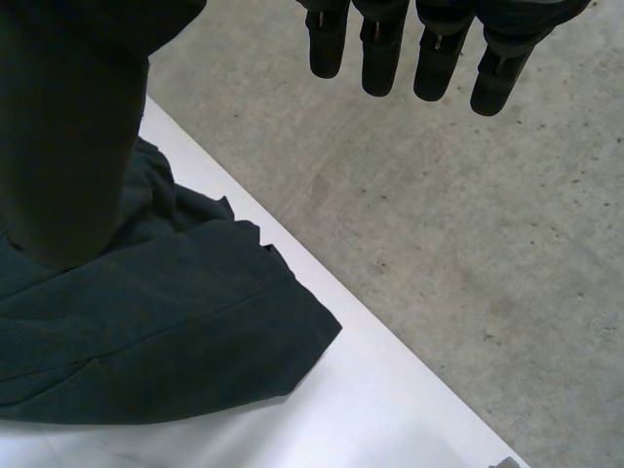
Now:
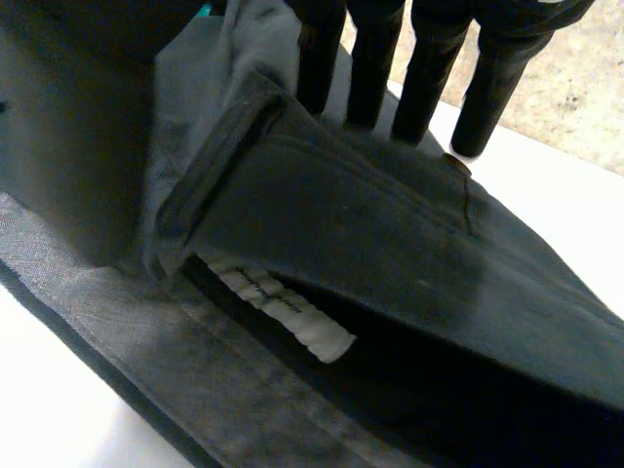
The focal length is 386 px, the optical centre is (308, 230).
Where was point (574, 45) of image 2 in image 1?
[390, 220]
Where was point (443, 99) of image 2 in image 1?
[285, 226]
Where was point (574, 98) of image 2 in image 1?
[383, 264]
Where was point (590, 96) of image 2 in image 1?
[394, 266]
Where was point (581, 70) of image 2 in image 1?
[391, 243]
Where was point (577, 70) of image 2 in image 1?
[389, 242]
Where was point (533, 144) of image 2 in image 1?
[344, 292]
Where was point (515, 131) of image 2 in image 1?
[335, 275]
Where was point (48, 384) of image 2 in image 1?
out of view
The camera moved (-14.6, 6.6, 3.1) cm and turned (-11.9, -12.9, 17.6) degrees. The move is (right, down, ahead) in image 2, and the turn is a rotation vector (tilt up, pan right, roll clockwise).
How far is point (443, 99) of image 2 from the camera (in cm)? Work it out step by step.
In image 1: (285, 226)
Lens distortion: small
Corrected for the turn = (285, 226) rotated by (11.9, 12.9, -17.6) degrees = (359, 139)
Disparity in x = 359 - 443 = -84 px
Pixels from centre = 359 - 308 = 51 px
Depth = (focal length * move right - pixels from centre * move ahead) / disparity = (386 * (-14.6) - 51 * 3.1) / (-84) = (-5635.6 - 158.1) / (-84) = -5793.7 / (-84) = 69.0 cm
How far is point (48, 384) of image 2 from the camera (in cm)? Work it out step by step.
In image 1: out of view, so can't triangulate
Depth ≈ 22.5 cm
